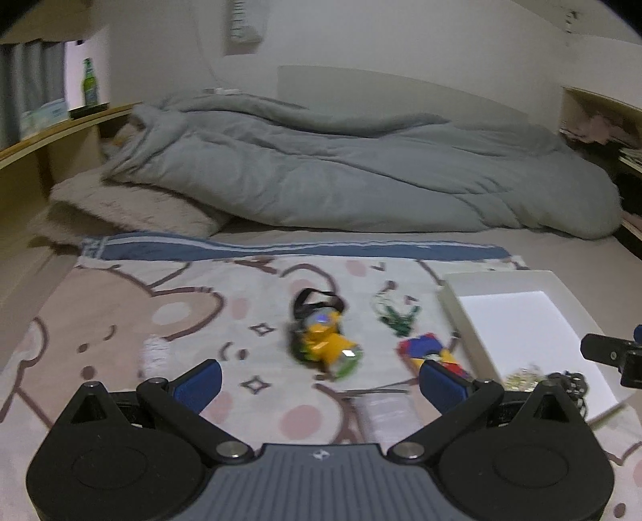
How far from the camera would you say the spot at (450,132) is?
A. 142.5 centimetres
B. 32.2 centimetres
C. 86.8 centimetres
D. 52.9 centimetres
C
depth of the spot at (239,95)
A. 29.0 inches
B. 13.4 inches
A
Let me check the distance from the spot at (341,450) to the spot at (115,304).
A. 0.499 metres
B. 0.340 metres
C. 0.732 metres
A
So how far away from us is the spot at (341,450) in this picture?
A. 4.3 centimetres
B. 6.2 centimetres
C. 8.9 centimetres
B
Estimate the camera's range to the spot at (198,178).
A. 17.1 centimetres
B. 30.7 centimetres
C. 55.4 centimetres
C
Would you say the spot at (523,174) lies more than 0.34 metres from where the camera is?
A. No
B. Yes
B
